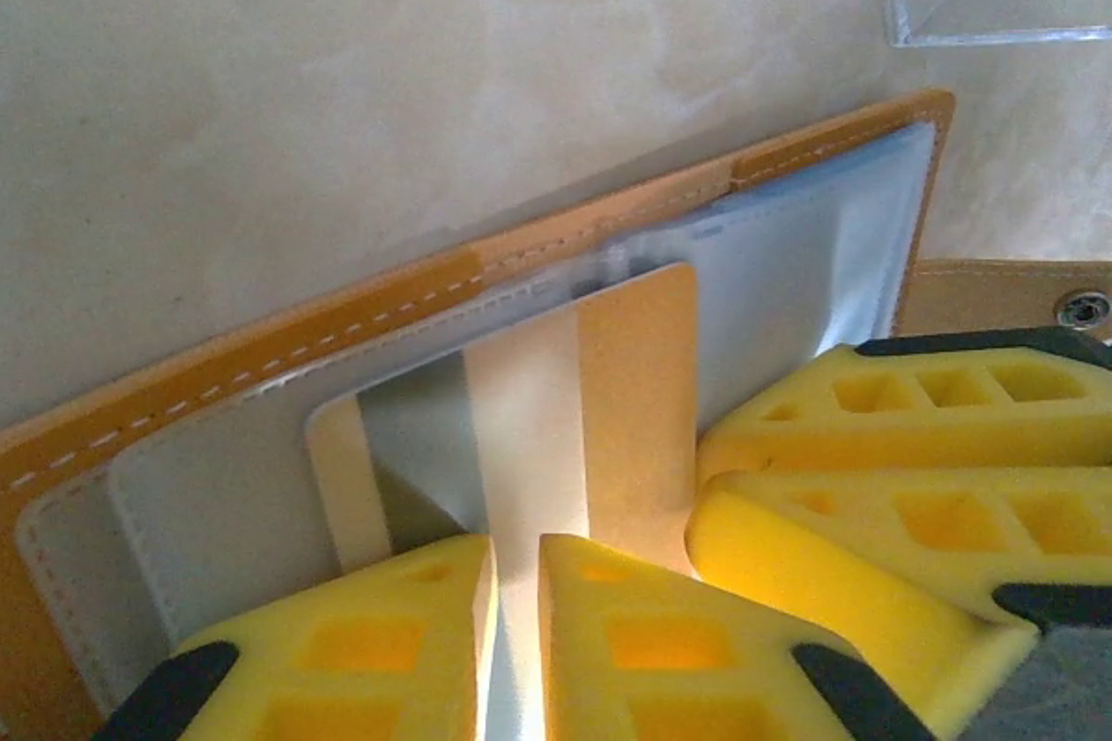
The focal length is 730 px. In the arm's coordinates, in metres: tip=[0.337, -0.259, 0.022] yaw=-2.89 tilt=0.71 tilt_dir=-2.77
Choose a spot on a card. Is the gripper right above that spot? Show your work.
Card: pixel (631, 389)
Going straight down, the gripper lands at: (511, 567)
Error right in the image ≈ 0.020 m
Error up in the image ≈ 0.020 m
Image right, in the arm's axes = (cos(yaw), sin(yaw)) = (cos(-2.89), sin(-2.89)) = (-0.969, -0.249)
Image up, in the arm's axes = (-sin(yaw), cos(yaw)) = (0.249, -0.969)
Move = error right · image right + error up · image up = 0.020 · (-0.969, -0.249) + 0.020 · (0.249, -0.969) = (-0.014, -0.024) m
Goal = tip + move = (0.337, -0.259) + (-0.014, -0.024) = (0.323, -0.283) m
Length of the move = √((-0.014)² + (-0.024)²) = 0.028 m
Lined up (within 0.02 m)? 0.028 ≥ 0.02, so no
